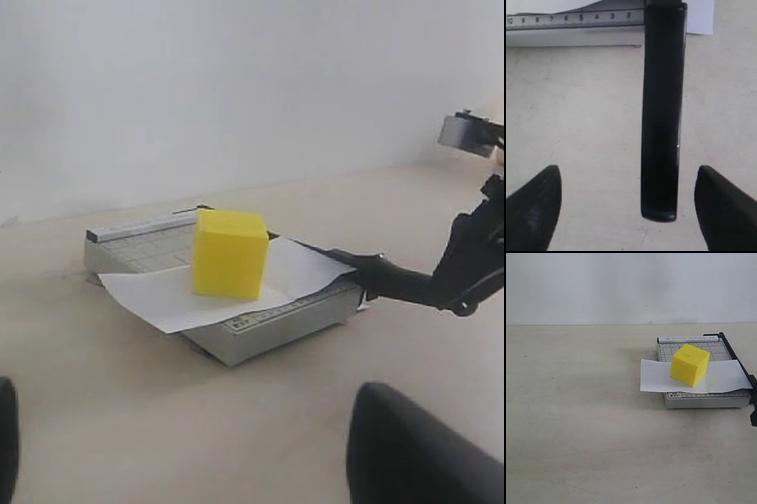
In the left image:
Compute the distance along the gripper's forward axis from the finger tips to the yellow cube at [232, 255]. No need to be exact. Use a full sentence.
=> To be level with the yellow cube at [232, 255], the gripper must still advance 0.41 m.
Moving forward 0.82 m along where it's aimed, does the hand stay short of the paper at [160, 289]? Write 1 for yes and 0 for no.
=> 0
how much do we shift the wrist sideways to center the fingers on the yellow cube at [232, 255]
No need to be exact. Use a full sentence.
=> With respect to the gripper tips, the lateral displacement of the yellow cube at [232, 255] is 0.04 m right.
